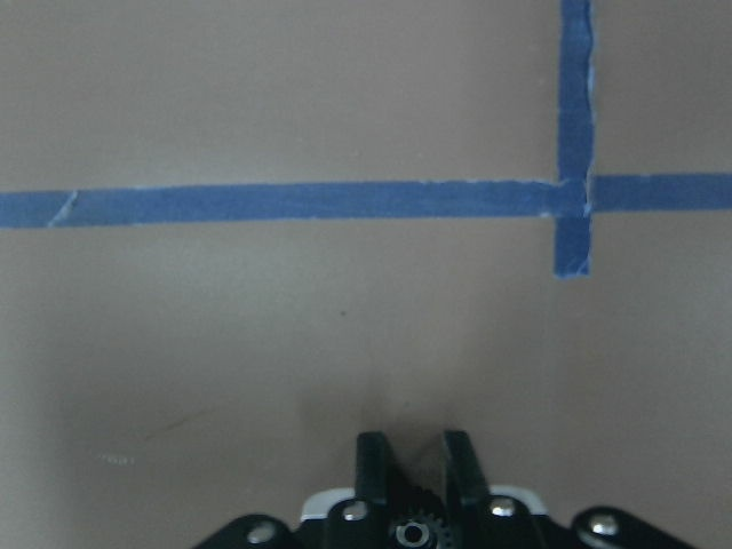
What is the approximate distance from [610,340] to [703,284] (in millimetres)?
30

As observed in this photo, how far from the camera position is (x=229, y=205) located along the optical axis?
0.477 feet

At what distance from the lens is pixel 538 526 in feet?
0.357

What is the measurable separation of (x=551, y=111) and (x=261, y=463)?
0.128m

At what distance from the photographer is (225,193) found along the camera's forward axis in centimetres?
14.5

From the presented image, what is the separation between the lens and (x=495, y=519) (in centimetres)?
11.0

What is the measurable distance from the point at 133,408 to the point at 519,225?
0.122 m

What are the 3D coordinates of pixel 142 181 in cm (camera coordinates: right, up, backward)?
(-6.3, 2.5, -14.5)

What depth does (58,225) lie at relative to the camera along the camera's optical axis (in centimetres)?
14.7

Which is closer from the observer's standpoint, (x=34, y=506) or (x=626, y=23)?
(x=626, y=23)

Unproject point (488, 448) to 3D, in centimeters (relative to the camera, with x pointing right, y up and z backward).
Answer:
(3.4, -5.1, -15.4)

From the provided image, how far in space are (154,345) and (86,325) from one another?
0.067 ft

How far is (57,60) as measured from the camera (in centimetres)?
14.1

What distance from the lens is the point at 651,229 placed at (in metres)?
0.145

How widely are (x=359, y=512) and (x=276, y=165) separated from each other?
0.089m

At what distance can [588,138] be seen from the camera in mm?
142

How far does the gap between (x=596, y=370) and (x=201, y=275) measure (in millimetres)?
115

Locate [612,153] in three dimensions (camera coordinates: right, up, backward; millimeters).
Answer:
(65, 32, -142)

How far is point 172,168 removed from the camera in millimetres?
144
